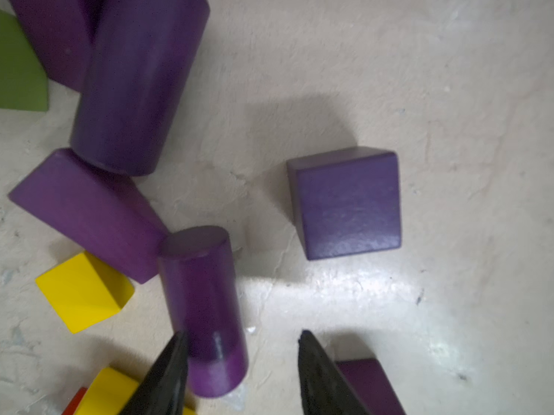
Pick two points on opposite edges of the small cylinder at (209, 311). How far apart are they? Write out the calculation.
Real size ≈ 2.7 cm
Edges: (170, 318), (238, 306)
Apparent size = √((238 − 170)² + (318 − 306)²) = 69 px
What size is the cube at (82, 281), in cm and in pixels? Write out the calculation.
Real size ≈ 3.0 cm
Edges: (67, 260), (107, 318)
Apparent size = √((107 − 67)² + (318 − 260)²) = 70 px
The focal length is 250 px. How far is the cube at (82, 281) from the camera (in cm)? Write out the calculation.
Depth = focal length × real size / apparent size = 250 × 3.0 / 70 = 10.7 cm
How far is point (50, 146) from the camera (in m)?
0.111
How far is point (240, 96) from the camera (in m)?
0.101
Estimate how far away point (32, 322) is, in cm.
13.5
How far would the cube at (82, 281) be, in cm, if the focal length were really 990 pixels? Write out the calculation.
Depth = focal length × real size / apparent size = 990 × 3.0 / 70 = 42.4 cm
